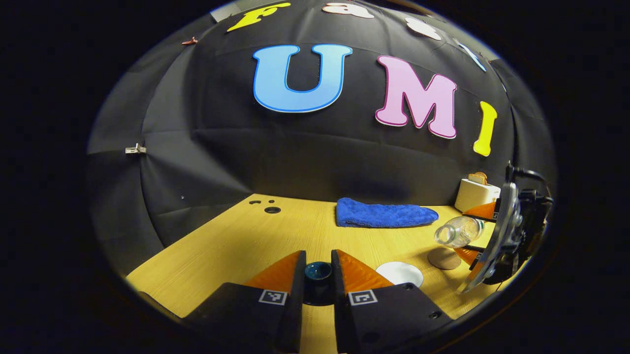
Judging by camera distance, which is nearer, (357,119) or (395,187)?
(357,119)

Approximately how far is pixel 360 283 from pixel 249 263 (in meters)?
0.23

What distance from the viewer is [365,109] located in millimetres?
420

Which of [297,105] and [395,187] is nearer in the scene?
[297,105]

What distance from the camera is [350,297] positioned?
0.203ft

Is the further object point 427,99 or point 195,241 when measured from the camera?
point 427,99

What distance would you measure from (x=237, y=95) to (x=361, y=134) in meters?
0.43

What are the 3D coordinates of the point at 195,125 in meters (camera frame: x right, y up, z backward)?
(-0.463, 0.236, -0.430)

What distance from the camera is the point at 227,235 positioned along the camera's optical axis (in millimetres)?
307

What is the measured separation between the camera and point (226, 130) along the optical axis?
463mm

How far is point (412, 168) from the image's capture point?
49.3 centimetres

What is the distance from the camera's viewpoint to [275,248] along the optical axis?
296 mm

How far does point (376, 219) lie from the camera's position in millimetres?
442

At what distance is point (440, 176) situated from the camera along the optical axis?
0.50 m

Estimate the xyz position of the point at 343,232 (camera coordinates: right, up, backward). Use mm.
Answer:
(65, -155, -391)

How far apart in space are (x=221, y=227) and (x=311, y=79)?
0.53 meters

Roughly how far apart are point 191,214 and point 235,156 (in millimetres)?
352

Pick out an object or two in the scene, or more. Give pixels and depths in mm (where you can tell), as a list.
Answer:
- toaster [475, 193]
- open white teacup [399, 273]: 208 mm
- dark teacup lid [318, 271]: 114 mm
- round coaster [444, 258]
- blue towel [384, 215]: 472 mm
- tilted water bottle [458, 231]
